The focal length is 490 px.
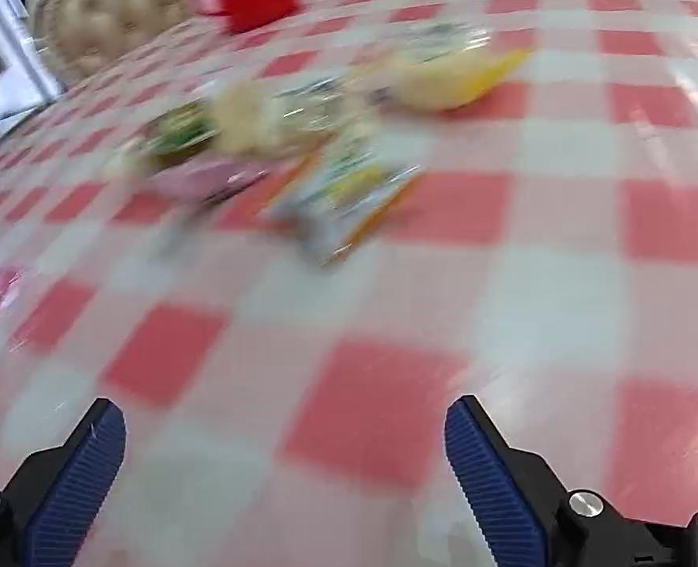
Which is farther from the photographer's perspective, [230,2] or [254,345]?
[230,2]

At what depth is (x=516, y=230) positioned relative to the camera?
0.211 meters

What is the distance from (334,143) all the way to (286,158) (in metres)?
0.074

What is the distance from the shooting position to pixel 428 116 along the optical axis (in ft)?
0.993

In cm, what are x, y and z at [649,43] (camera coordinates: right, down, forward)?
(25.1, -18.9, 30.5)

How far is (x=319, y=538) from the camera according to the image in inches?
5.51

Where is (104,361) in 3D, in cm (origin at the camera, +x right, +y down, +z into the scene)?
(-12.4, 4.1, 22.5)

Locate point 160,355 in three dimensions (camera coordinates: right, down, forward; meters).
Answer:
(-0.089, 0.035, 0.218)

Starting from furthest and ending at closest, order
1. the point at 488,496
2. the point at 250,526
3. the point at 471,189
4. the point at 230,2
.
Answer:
the point at 230,2, the point at 471,189, the point at 250,526, the point at 488,496

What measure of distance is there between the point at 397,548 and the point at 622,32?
16.37 inches

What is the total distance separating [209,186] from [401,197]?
4.83 inches

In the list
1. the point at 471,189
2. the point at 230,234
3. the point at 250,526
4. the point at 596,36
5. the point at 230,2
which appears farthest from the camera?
the point at 230,2

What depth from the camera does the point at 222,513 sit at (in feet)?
0.504

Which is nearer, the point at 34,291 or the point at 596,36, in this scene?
the point at 34,291

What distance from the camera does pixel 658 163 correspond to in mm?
213

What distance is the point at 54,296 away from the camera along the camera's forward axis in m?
0.284

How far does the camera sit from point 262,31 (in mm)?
606

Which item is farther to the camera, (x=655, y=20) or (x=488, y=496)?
(x=655, y=20)

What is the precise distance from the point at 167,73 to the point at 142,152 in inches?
14.80

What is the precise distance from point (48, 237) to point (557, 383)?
1.258 feet

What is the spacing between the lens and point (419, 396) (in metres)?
0.168

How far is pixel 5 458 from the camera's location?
0.633 feet

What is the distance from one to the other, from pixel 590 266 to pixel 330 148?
0.142 metres
